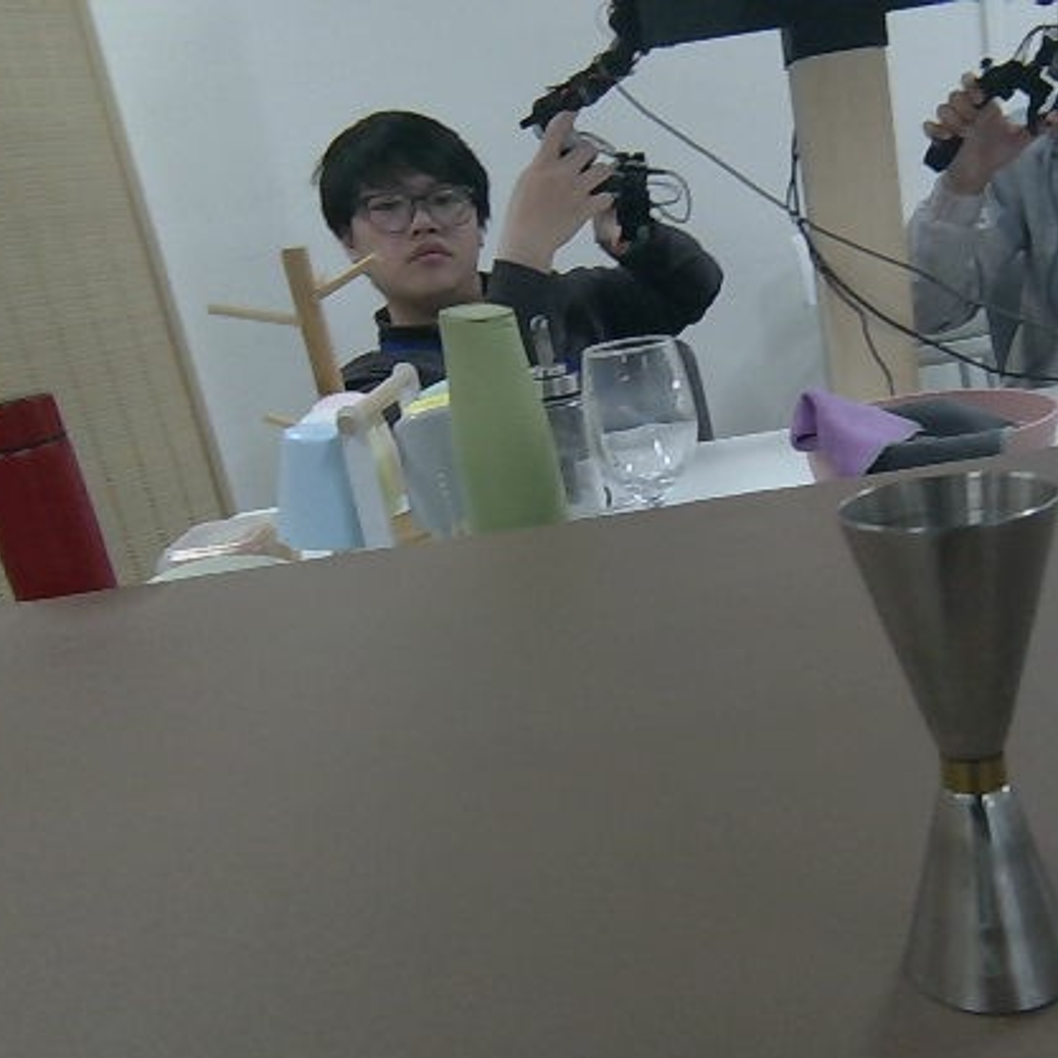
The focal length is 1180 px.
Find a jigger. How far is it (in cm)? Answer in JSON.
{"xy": [952, 546], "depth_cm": 22.9}
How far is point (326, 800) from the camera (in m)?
0.420
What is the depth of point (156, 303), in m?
1.993
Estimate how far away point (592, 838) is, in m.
0.368
